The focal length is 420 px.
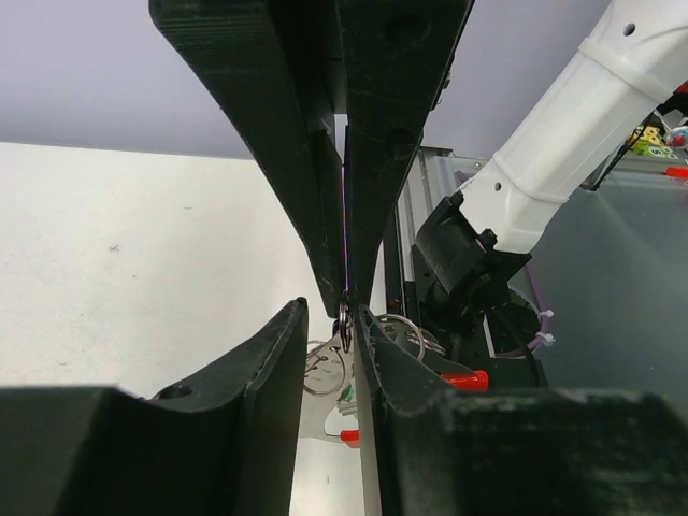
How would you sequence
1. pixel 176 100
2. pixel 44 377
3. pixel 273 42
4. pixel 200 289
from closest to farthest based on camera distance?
pixel 273 42, pixel 44 377, pixel 200 289, pixel 176 100

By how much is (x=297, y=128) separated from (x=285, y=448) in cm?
7.6

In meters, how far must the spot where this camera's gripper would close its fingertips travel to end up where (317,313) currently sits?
0.310

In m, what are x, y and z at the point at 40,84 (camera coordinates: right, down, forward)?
(-0.422, -0.250, 0.585)

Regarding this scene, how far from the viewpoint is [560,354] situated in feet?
1.478

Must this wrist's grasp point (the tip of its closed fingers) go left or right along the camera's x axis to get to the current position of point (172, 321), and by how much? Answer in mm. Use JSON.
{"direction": "left", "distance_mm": 170}

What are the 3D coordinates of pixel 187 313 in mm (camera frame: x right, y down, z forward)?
(-162, 53, 443)

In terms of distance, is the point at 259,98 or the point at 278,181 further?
the point at 278,181

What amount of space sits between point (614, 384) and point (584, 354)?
0.039 meters

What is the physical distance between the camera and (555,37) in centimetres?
52.6

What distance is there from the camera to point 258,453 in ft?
0.232

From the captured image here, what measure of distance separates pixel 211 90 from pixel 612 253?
0.605m

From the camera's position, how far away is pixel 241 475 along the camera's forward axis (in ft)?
0.199

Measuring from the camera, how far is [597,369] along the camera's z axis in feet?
1.449

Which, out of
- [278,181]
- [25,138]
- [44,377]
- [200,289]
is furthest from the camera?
[25,138]

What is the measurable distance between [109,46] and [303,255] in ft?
1.242

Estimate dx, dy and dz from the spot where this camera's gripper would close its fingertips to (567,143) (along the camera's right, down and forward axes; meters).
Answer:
(0.154, -0.096, 0.128)

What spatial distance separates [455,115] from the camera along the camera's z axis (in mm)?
611

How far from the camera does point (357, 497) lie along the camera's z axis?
1.140 ft

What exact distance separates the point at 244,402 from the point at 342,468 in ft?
1.090

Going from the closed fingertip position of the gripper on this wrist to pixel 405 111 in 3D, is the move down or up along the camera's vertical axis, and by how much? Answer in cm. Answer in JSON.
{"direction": "up", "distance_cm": 5.1}

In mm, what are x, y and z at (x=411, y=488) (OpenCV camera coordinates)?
(6, 21, 39)

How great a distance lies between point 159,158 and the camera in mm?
599

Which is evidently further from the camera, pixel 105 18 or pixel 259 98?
pixel 105 18

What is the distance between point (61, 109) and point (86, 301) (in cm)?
34.7

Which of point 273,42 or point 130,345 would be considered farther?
point 130,345

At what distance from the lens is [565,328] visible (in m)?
0.473
